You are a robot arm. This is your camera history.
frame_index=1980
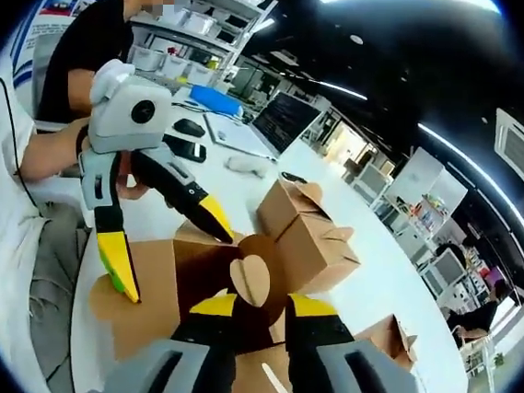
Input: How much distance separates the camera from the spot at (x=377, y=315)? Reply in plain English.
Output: Approximately 30.7 centimeters.
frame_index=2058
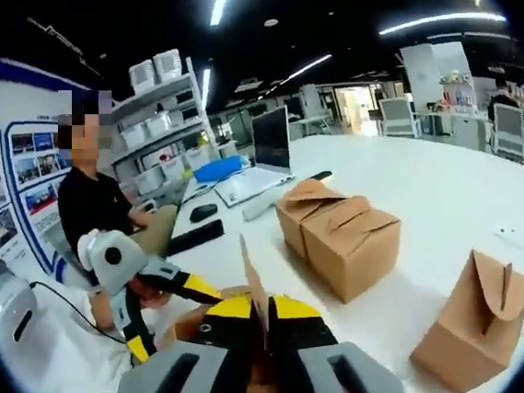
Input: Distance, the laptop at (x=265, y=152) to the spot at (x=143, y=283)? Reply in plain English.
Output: Roughly 70.7 centimeters in a straight line.
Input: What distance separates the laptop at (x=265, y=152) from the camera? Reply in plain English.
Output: Depth: 82.2 centimeters.
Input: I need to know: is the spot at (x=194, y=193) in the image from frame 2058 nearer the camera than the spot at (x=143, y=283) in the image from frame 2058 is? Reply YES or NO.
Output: NO
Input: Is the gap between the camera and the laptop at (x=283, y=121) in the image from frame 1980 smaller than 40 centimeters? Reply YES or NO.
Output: NO
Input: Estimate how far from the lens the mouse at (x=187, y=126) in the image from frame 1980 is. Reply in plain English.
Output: Somewhere near 51.0 centimeters.
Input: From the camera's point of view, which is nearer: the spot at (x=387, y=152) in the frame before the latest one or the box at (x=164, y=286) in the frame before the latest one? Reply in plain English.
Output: The box at (x=164, y=286) in the frame before the latest one, by the look of it.
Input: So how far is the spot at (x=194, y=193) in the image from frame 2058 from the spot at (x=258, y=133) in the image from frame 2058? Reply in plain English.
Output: Close to 44.4 centimeters.
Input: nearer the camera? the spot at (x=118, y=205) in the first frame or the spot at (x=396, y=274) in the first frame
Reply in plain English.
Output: The spot at (x=118, y=205) in the first frame is closer.
